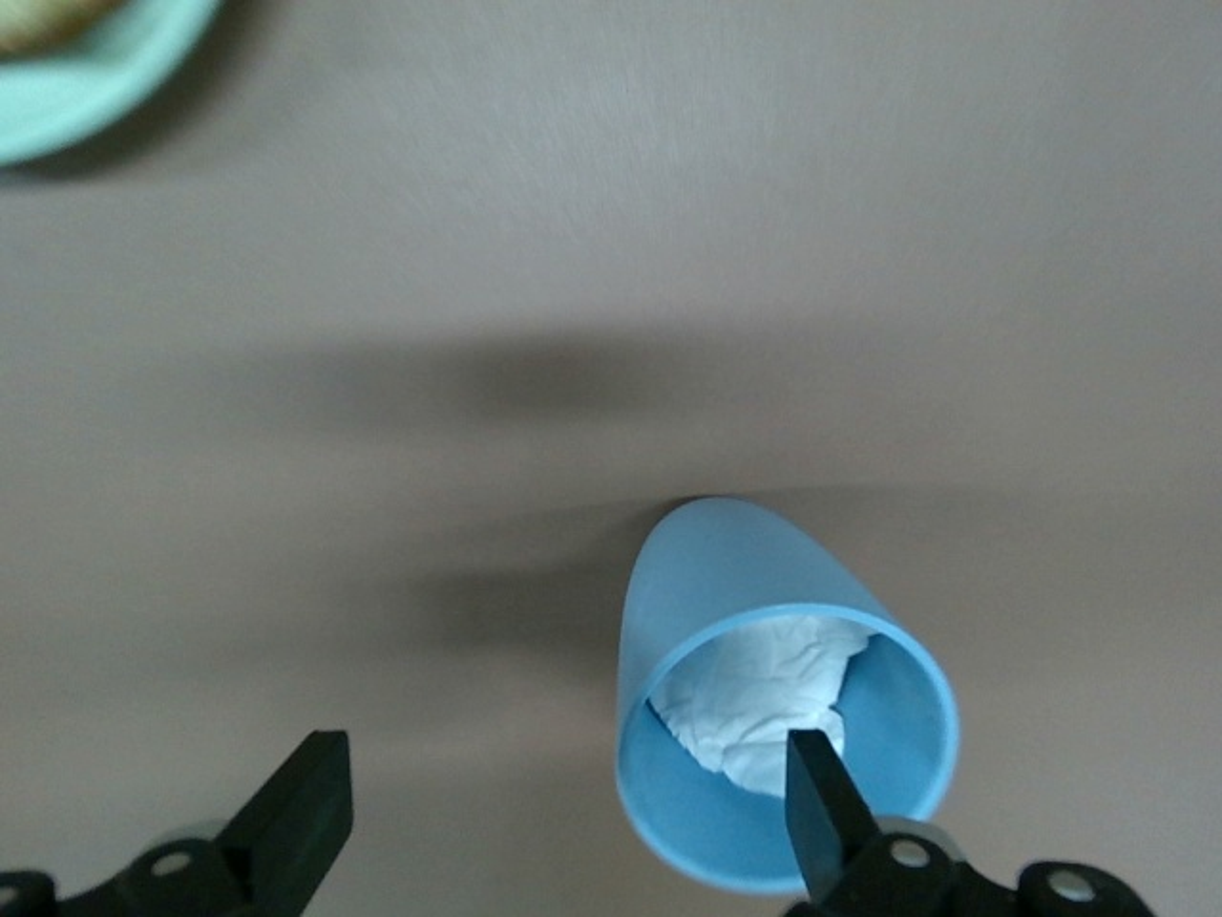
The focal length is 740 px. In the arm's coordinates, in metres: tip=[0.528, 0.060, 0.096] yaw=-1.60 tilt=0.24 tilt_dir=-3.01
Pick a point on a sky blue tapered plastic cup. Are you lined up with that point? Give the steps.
Sky blue tapered plastic cup: at (722, 564)
Where the gripper would land: (575, 549)
Error right in the image ≈ 0.040 m
Error up in the image ≈ 0.025 m, after correcting for the viewing angle (in raw pixels, the point is below the landing spot)
Image right, in the arm's axes = (cos(yaw), sin(yaw)) = (cos(-1.60), sin(-1.60)) = (-0.029, -1.000)
Image up, in the arm's axes = (-sin(yaw), cos(yaw)) = (1.000, -0.029)
Move = error right × image right + error up × image up = 0.040 × (-0.029, -1.000) + 0.025 × (1.000, -0.029) = (0.024, -0.041) m
New position = tip + move = (0.528, 0.060) + (0.024, -0.041) = (0.552, 0.019) m
Distance to move = √(0.024² + (-0.041)²) = 0.048 m
Lined up (within 0.02 m)? 0.048 ≥ 0.02, so no
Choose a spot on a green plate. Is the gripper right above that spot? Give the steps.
Green plate: at (62, 96)
Where the gripper would land: (575, 549)
Error right in the image ≈ -0.132 m
Error up in the image ≈ 0.145 m
Image right, in the arm's axes = (cos(yaw), sin(yaw)) = (cos(-1.60), sin(-1.60)) = (-0.029, -1.000)
Image up, in the arm's axes = (-sin(yaw), cos(yaw)) = (1.000, -0.029)
Move = error right × image right + error up × image up = -0.132 × (-0.029, -1.000) + 0.145 × (1.000, -0.029) = (0.149, 0.128) m
New position = tip + move = (0.528, 0.060) + (0.149, 0.128) = (0.677, 0.188) m
Distance to move = √(0.149² + 0.128²) = 0.196 m
Lined up (within 0.02 m)? 0.196 ≥ 0.02, so no
